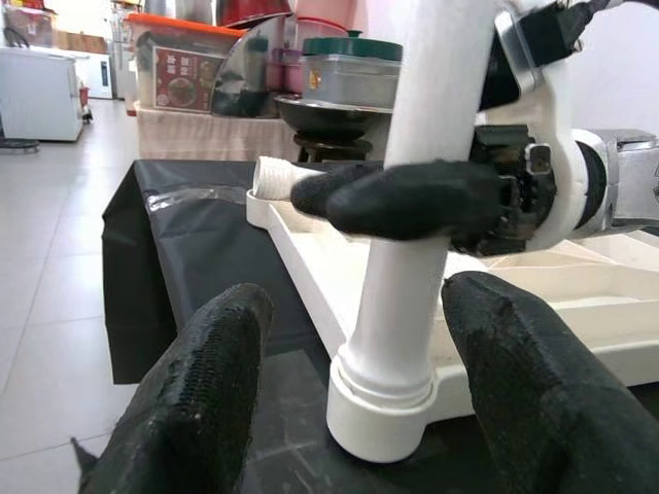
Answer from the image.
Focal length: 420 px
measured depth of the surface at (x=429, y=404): 21 cm
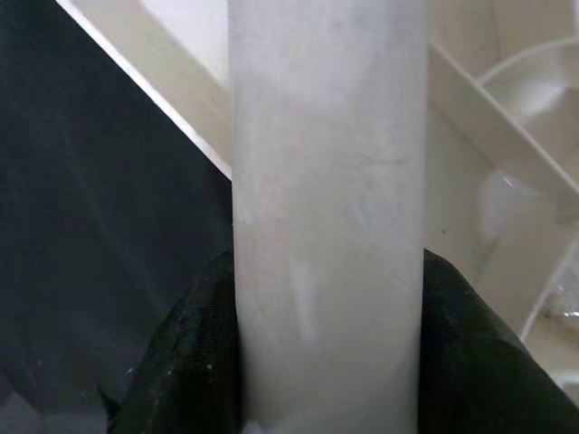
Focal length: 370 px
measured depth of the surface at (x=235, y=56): 6 cm
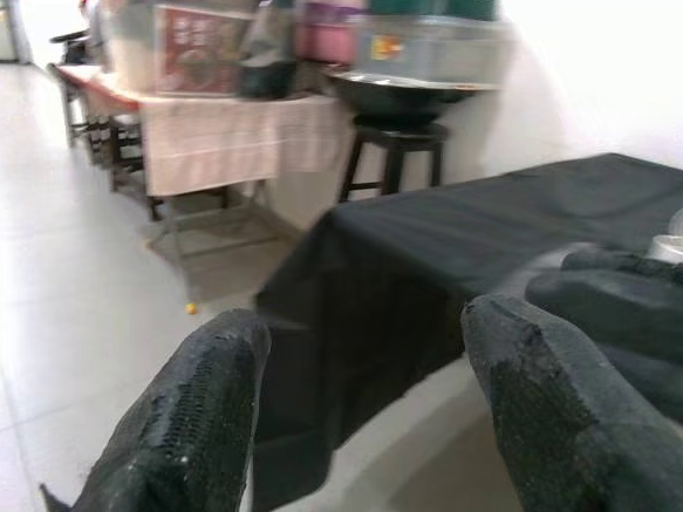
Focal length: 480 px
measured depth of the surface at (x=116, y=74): 111 cm
